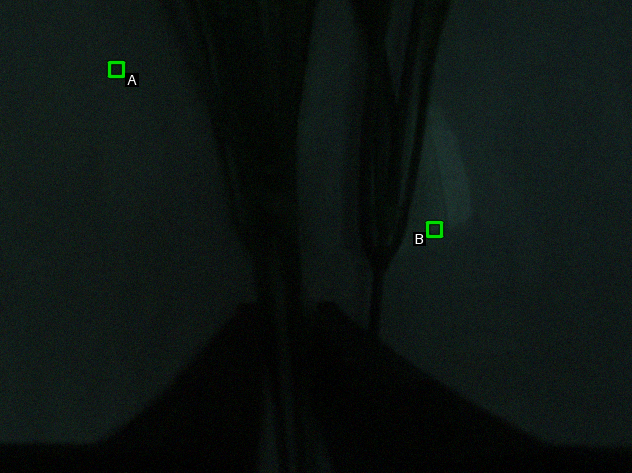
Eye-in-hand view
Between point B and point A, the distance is 5.8 cm.
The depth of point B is 9.4 cm.
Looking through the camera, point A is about 8.8 cm away.
